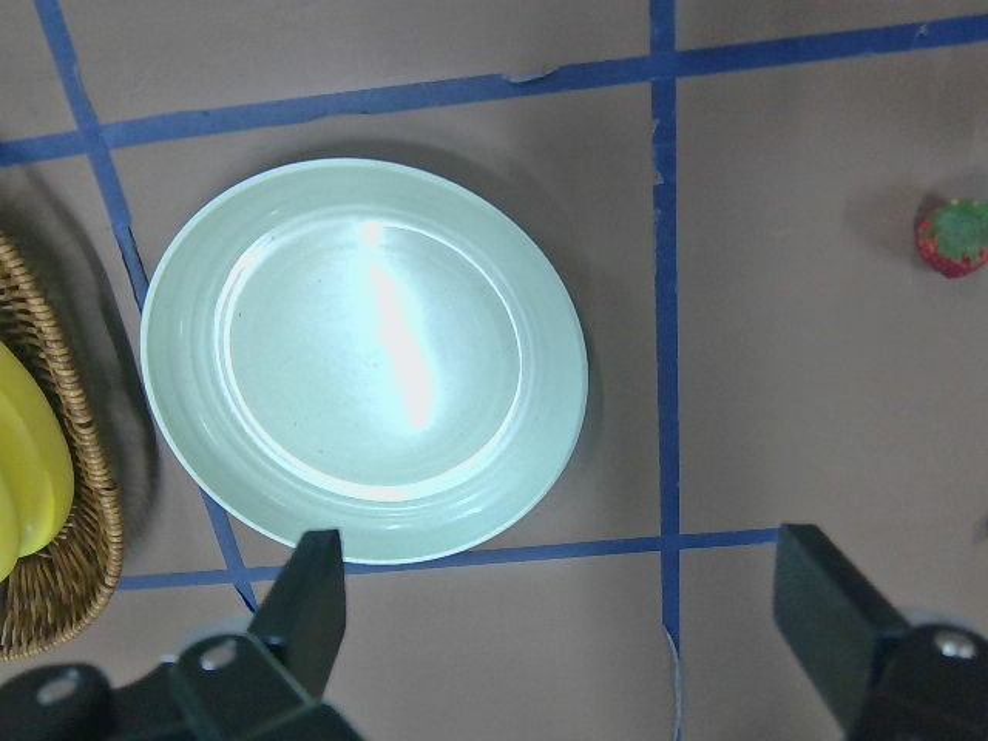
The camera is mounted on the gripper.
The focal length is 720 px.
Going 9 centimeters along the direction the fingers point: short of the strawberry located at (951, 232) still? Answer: Yes
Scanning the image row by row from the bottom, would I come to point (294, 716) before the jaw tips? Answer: Yes
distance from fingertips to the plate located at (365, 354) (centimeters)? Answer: ~19.7 centimeters
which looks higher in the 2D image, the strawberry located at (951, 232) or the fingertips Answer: The strawberry located at (951, 232)
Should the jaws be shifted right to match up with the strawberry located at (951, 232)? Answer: Yes
